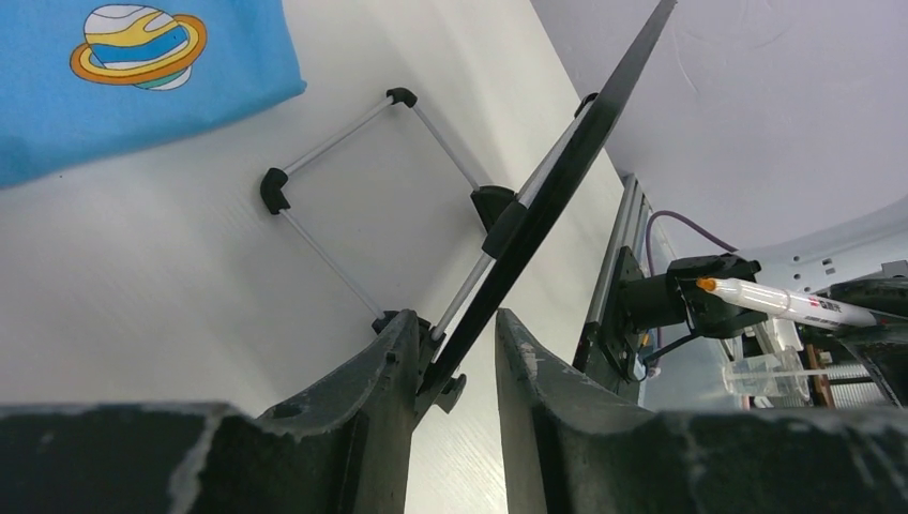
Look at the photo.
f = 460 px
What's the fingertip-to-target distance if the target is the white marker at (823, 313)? 4.9 inches
